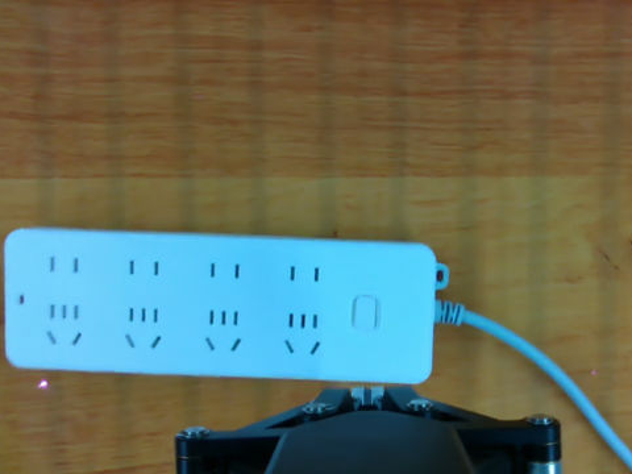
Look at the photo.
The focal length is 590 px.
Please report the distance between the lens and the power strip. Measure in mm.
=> 310 mm.
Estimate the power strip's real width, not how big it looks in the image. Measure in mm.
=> 73 mm.
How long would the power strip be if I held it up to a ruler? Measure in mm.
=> 223 mm.
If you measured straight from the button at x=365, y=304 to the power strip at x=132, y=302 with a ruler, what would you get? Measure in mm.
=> 121 mm.
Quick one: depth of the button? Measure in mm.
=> 310 mm.
